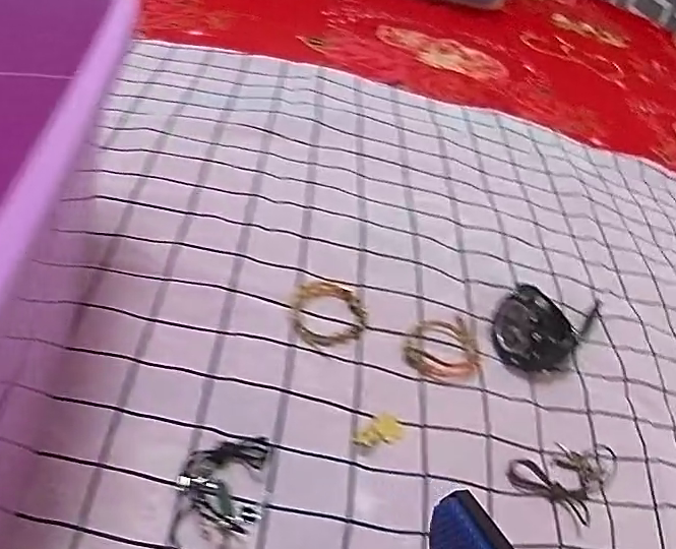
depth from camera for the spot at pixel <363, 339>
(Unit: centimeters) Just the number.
44.1

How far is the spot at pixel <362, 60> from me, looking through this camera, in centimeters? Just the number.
85.3

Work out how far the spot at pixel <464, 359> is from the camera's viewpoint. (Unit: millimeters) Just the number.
454

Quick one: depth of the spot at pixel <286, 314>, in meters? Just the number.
0.435

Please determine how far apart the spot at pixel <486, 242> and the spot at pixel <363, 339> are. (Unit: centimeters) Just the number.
19.3

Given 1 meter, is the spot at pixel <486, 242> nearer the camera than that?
Yes

